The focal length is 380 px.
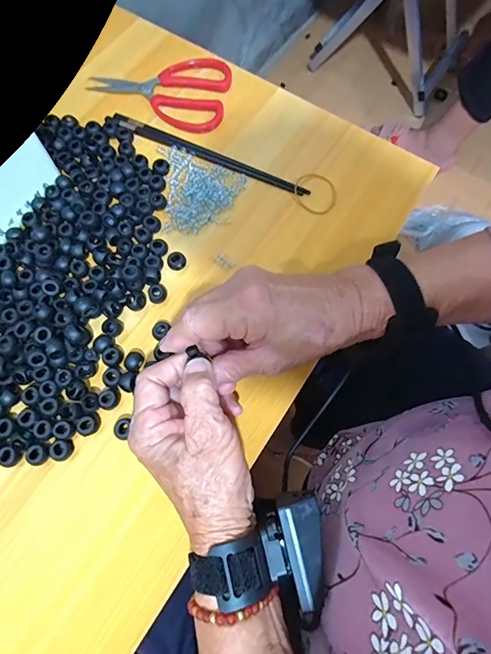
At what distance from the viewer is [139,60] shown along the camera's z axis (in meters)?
0.492

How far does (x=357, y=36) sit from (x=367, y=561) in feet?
4.792

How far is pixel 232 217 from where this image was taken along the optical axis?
0.396 metres

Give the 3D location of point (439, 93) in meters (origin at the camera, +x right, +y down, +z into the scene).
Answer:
(0.588, -0.708, 1.166)

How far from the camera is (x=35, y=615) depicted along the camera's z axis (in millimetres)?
284

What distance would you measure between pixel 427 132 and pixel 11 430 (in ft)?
3.745

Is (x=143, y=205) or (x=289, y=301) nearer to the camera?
(x=289, y=301)

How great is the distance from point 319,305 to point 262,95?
0.326 metres

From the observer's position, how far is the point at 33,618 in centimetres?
28.3

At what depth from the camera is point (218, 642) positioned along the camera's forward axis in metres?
0.223

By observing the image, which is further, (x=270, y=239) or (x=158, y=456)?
(x=270, y=239)

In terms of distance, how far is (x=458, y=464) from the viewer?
0.243m

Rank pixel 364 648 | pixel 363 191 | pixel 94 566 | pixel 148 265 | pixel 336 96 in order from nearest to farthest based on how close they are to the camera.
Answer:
pixel 364 648, pixel 94 566, pixel 148 265, pixel 363 191, pixel 336 96

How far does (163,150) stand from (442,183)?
909 mm

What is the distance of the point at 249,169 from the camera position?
0.414 m

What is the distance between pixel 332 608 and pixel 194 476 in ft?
0.433

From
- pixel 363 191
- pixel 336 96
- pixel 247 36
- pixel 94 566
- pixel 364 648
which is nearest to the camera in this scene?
pixel 364 648

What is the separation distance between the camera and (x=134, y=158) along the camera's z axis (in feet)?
1.343

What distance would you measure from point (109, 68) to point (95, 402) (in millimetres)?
426

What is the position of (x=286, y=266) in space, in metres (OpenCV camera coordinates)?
(0.041, -0.060, 0.383)

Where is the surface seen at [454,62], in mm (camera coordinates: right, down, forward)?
(662, -840, 1221)

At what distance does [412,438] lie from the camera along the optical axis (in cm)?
30.7

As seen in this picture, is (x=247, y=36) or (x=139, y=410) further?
(x=247, y=36)
